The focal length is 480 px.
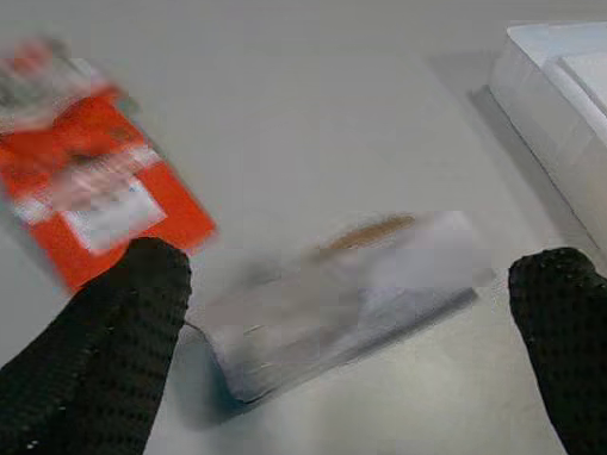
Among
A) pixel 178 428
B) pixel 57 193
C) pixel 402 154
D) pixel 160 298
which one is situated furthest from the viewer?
pixel 402 154

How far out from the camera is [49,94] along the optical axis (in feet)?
0.67

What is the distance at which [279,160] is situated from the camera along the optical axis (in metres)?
0.21

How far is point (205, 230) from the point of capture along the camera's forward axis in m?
0.18

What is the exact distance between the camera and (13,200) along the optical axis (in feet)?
0.55

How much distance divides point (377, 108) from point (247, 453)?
16.5 cm

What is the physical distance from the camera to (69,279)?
15.9 centimetres

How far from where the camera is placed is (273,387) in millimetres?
144

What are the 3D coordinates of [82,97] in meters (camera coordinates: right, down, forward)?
(-0.094, -0.056, 0.208)

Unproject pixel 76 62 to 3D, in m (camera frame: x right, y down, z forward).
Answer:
(-0.110, -0.080, 0.237)

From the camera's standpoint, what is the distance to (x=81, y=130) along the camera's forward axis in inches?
7.54

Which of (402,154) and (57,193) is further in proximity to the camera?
(402,154)

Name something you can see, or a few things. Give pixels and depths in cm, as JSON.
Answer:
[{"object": "small crinkled silvery wrapper", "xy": [338, 294], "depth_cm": 15.3}]

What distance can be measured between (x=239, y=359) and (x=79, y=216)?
3.06 inches

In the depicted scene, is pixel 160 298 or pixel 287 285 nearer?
pixel 160 298

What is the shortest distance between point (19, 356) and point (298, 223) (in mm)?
128

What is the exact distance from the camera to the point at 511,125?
0.754 ft

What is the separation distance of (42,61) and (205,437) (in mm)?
192
